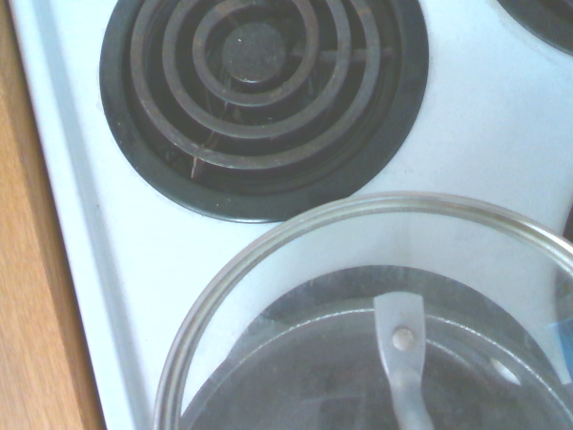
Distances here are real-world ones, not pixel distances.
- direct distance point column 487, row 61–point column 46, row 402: 0.290 m
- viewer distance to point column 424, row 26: 0.310 m
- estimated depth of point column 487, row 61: 0.310 m
